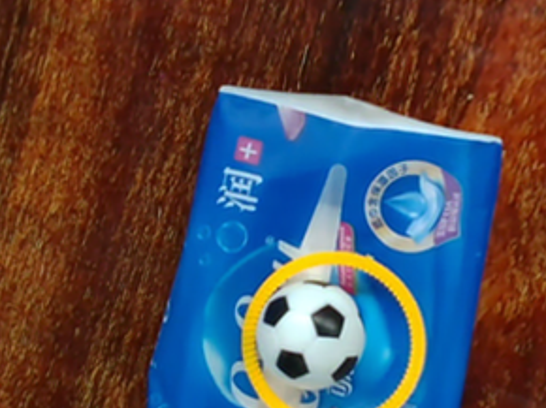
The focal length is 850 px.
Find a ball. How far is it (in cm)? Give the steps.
Location: (311, 326)
Opposite edges: (256, 336), (364, 336)
Span in pixels = 364 - 256 = 108 px
Real span: about 3.4 cm
Distance from the camera = focal length * real span / span in pixels = 850 * 3.4 / 108 = 26.8 cm
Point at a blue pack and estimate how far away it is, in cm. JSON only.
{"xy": [334, 175], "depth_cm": 27.7}
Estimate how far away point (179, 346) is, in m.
0.28
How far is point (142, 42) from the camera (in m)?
0.32
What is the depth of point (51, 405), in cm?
32.7
